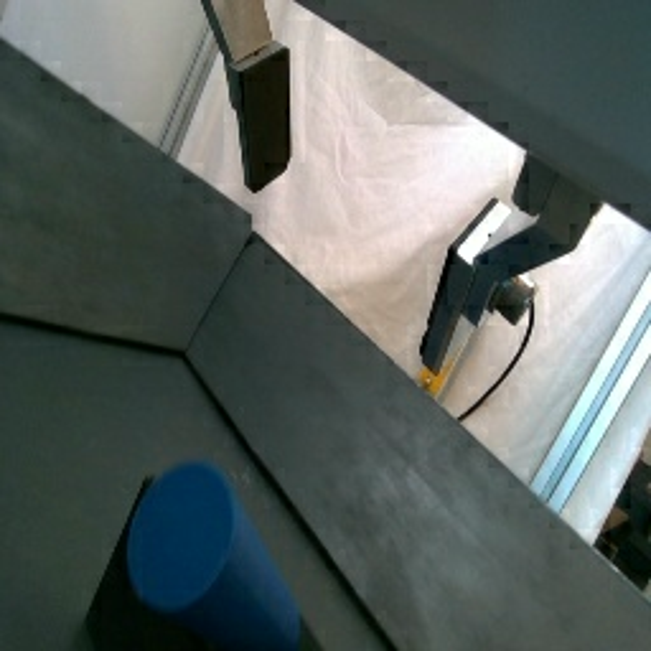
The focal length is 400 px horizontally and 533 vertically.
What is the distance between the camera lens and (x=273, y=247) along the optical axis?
0.660m

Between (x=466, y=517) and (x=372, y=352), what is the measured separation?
0.636 ft

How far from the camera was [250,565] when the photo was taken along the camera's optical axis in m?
0.160

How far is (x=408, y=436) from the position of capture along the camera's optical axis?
1.533ft

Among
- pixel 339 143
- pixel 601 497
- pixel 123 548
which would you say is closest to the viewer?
pixel 123 548

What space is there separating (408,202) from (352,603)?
1.493 ft

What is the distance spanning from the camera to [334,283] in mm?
667

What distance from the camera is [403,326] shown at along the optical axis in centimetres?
62.0

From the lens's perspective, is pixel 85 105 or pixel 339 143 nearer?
pixel 85 105

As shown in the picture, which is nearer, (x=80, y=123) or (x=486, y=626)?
(x=486, y=626)

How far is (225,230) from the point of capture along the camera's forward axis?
2.062 ft

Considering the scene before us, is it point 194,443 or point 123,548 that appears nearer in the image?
point 123,548

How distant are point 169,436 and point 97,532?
13.2 centimetres

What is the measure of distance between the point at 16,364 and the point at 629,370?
62.4cm

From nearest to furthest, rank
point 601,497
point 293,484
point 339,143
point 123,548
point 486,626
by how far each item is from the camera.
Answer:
point 123,548 < point 486,626 < point 293,484 < point 601,497 < point 339,143

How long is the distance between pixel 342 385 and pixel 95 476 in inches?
11.38

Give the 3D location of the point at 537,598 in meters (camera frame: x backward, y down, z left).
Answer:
(-0.372, 0.192, -0.207)

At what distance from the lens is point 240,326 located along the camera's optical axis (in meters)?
0.562

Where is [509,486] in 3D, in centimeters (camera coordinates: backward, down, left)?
(-43.3, 13.0, -21.0)

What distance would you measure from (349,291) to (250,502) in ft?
1.094

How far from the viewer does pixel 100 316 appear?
1.444 feet

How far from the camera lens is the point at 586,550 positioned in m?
0.397

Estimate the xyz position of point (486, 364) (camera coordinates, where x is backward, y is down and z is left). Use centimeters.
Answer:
(-56.5, 3.9, -24.1)
